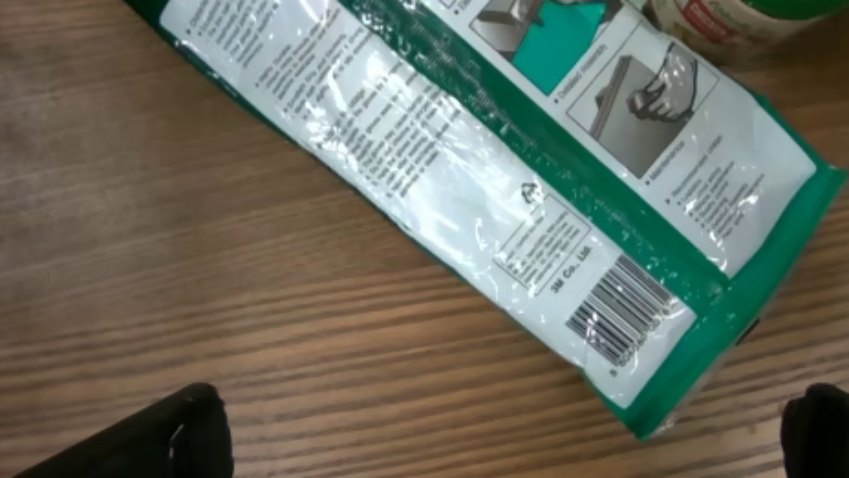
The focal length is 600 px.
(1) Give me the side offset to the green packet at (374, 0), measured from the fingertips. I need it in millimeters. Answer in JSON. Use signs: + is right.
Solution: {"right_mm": -51}
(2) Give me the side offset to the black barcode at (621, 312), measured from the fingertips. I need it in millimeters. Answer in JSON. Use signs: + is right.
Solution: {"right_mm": 42}
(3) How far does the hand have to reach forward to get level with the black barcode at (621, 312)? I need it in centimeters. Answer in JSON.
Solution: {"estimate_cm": 11.9}
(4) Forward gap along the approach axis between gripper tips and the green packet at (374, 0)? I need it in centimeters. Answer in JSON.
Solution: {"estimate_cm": 15.3}
